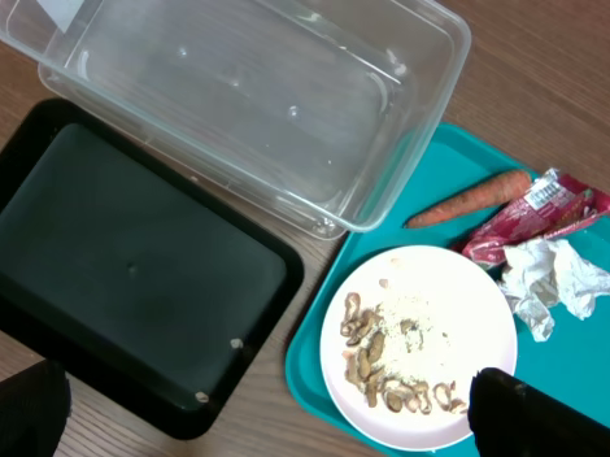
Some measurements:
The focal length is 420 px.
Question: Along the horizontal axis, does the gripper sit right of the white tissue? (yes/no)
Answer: no

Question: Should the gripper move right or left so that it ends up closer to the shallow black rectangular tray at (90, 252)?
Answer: left

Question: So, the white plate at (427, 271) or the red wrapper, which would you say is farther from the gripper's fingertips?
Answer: red wrapper

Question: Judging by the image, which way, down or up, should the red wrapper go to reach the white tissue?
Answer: down

